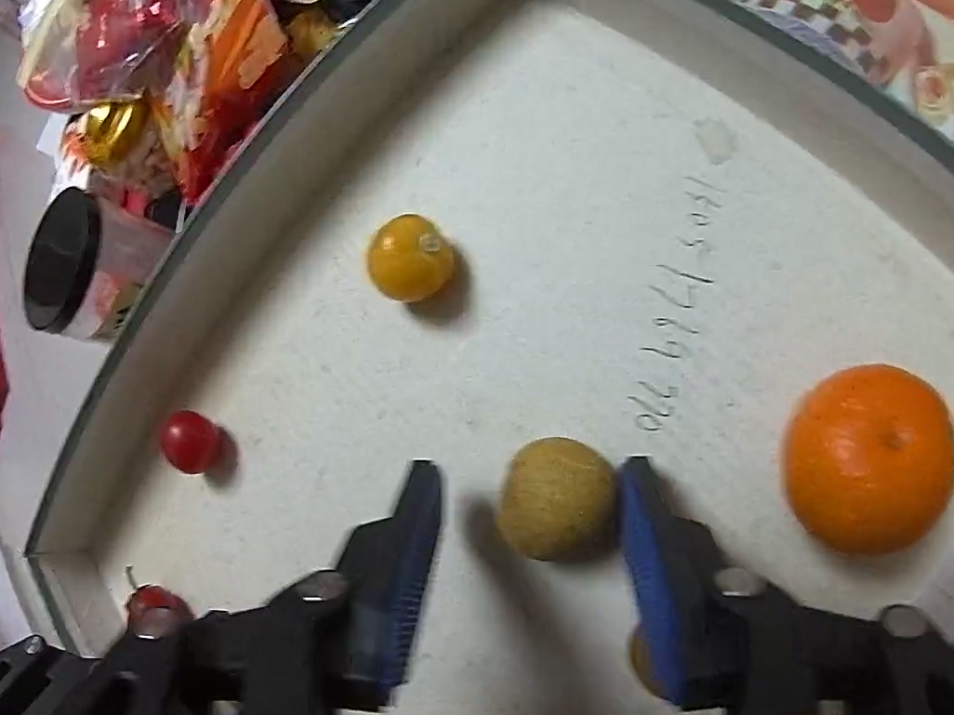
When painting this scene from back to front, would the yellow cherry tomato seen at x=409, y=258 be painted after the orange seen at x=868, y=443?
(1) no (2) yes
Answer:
1
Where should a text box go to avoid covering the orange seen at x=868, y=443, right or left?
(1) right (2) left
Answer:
2
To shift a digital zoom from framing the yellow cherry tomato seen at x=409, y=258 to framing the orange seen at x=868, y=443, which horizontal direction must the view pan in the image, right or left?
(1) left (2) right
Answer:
2
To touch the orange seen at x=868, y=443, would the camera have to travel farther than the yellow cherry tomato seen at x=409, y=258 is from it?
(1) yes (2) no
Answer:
2
